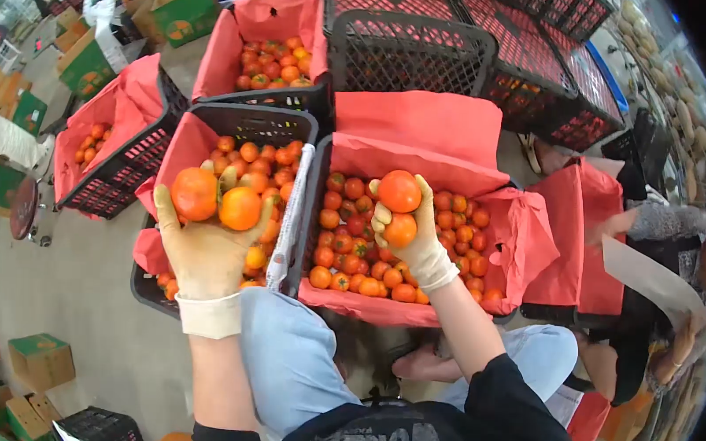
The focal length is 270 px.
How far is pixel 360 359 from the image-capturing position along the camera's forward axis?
69.3cm

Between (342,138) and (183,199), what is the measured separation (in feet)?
1.247

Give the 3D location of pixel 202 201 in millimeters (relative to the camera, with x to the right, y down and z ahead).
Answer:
(-142, -20, 232)

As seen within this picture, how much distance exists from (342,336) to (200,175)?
1.969 ft

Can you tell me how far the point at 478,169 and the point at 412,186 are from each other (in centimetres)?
31.2

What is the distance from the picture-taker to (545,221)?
562 millimetres

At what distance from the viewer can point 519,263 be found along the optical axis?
525 millimetres

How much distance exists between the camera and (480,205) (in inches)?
28.21

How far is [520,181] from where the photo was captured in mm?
821

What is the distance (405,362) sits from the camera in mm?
646

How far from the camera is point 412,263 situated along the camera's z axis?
1.309 ft

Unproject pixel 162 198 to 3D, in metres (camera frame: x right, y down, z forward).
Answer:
(-0.183, -0.025, 0.218)

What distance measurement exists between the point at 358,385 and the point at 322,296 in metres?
0.408

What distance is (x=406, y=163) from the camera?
0.620 m

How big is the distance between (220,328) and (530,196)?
65.9 centimetres

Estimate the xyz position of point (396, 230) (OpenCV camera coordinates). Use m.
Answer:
(0.063, 0.013, 0.387)

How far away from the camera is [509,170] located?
0.860 m

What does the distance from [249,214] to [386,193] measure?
0.604 feet
